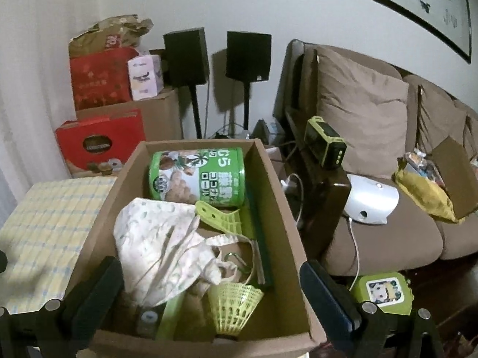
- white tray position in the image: Can't see any white tray
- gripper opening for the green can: 3.1 inches
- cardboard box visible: Yes
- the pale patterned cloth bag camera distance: 10.2 inches
